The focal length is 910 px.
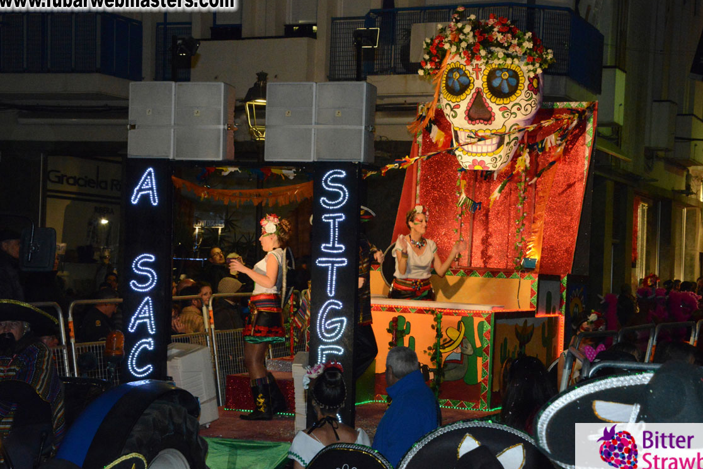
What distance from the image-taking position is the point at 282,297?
29.0ft

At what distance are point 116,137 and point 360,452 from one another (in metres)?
14.5

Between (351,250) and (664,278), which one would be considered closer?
(351,250)

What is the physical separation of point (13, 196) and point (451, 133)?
1022 cm

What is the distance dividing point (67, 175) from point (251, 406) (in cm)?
1119

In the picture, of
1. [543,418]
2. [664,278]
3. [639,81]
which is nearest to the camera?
[543,418]

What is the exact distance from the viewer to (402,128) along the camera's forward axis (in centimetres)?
1680

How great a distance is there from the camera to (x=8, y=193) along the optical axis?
18333mm

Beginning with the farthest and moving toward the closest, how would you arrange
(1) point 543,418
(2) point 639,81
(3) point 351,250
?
(2) point 639,81 → (3) point 351,250 → (1) point 543,418

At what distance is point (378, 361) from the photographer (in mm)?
10068

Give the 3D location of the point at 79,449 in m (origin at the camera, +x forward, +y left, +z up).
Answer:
(4.70, 1.40, -1.11)

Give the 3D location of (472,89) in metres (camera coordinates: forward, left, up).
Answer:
(11.12, -1.48, 1.77)

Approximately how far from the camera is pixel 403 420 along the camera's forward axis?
5.33 meters

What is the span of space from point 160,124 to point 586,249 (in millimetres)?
5913

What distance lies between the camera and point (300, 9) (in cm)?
1751

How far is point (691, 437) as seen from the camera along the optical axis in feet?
7.64

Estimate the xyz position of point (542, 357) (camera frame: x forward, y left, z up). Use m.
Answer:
(10.74, -2.26, -1.46)

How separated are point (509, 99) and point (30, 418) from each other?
25.3 feet

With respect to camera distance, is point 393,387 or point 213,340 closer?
point 393,387

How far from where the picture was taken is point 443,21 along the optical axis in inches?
627

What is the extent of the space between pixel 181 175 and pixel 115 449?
12.4m

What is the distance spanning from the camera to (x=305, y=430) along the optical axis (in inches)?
217

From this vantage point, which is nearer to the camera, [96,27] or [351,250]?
[351,250]
